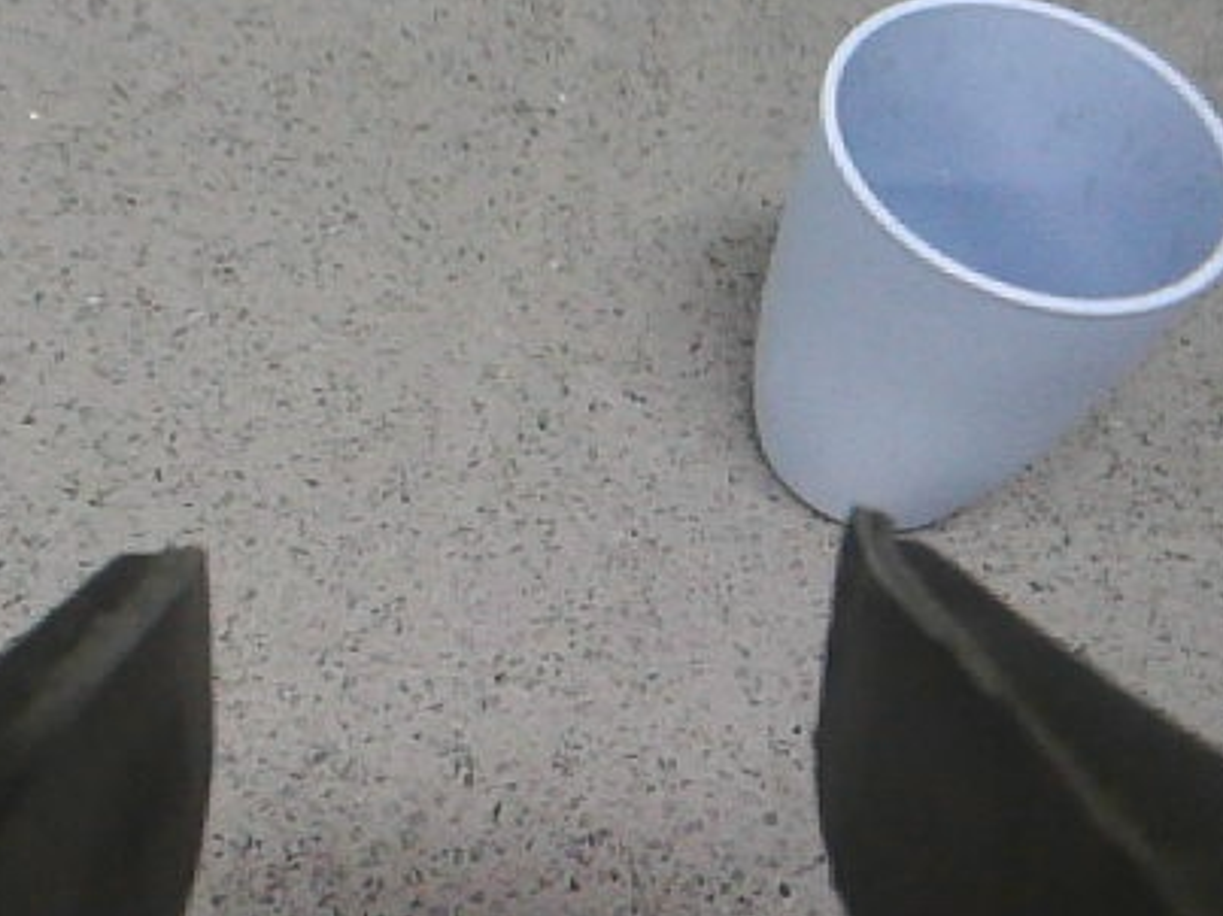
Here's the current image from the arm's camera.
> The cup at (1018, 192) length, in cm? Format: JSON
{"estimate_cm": 11.3}
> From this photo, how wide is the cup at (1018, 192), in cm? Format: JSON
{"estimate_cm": 7.2}
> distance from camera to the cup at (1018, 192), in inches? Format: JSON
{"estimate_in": 12.8}
